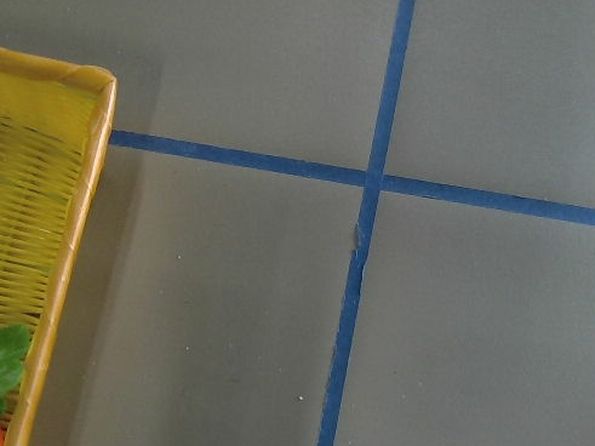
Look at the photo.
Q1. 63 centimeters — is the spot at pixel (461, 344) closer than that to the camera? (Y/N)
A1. Y

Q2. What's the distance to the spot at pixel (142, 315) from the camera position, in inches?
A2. 14.2 inches

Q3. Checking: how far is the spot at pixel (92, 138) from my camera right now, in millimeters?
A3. 308 millimeters

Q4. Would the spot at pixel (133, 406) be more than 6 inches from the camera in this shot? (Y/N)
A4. Y

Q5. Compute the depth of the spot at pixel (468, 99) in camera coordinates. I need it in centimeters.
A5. 35.1 centimeters

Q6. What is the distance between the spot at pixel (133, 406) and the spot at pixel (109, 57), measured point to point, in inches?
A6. 9.0 inches

